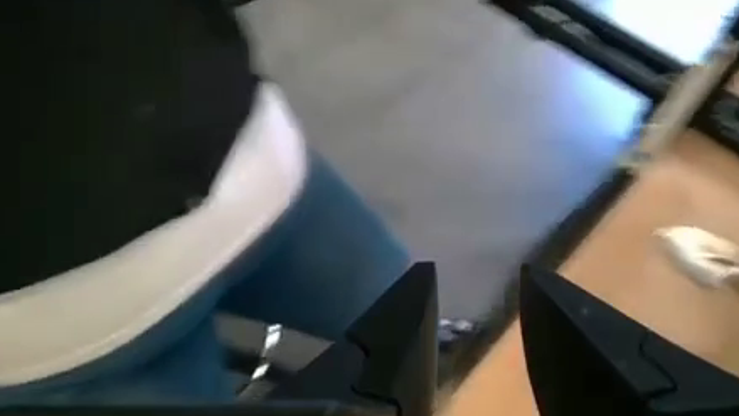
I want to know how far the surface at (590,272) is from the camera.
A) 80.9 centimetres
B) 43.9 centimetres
B) 43.9 centimetres
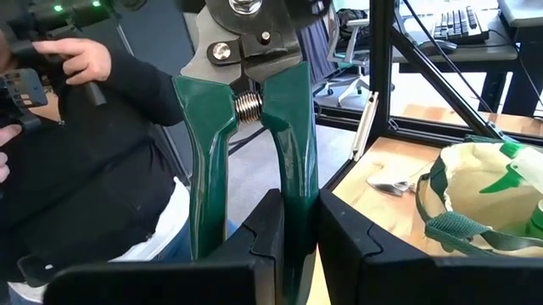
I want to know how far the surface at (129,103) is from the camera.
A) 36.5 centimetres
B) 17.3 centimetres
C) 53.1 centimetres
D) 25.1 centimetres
C) 53.1 centimetres
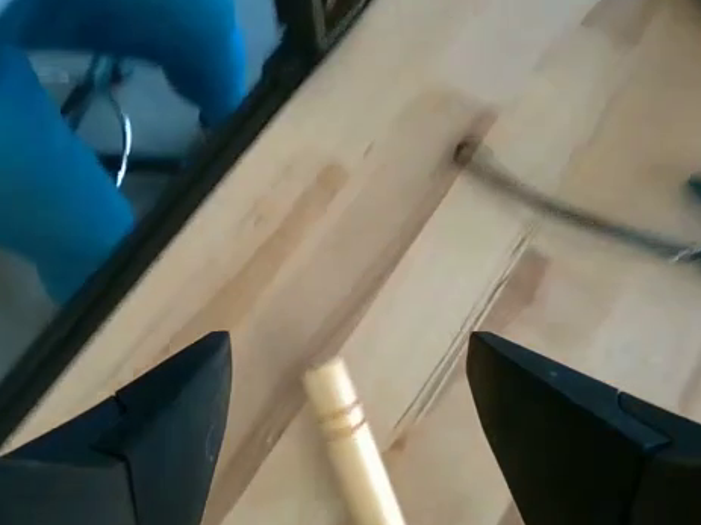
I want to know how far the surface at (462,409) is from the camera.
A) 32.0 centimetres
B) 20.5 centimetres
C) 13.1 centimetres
B) 20.5 centimetres
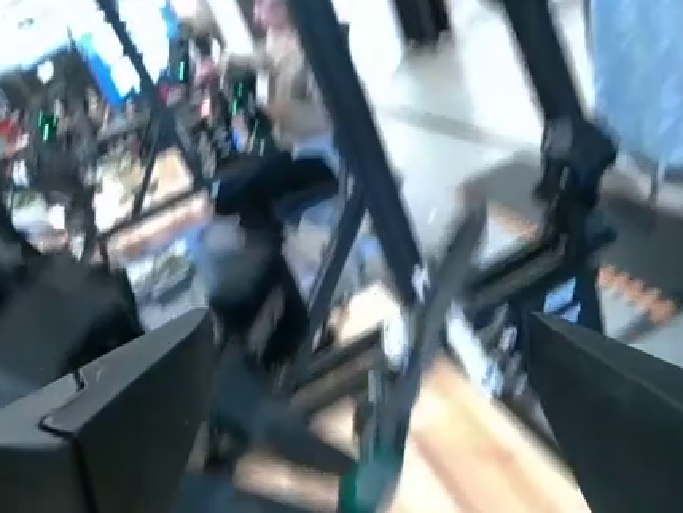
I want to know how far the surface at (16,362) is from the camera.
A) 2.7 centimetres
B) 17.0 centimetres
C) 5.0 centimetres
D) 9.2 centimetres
B) 17.0 centimetres
